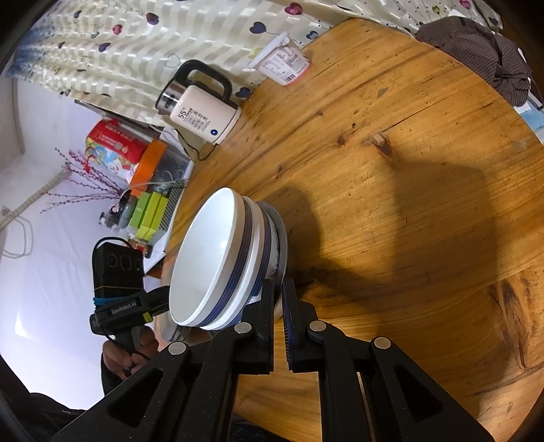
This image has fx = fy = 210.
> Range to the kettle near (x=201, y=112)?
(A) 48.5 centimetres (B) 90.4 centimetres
A
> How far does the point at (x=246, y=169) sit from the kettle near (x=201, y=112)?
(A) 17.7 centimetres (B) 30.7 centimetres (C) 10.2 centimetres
B
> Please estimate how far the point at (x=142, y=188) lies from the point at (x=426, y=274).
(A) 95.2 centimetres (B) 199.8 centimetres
A
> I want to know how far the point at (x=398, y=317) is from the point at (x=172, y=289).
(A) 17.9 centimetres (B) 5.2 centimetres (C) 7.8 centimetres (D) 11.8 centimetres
A
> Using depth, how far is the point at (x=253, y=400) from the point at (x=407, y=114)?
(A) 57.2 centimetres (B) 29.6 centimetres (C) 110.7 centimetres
B
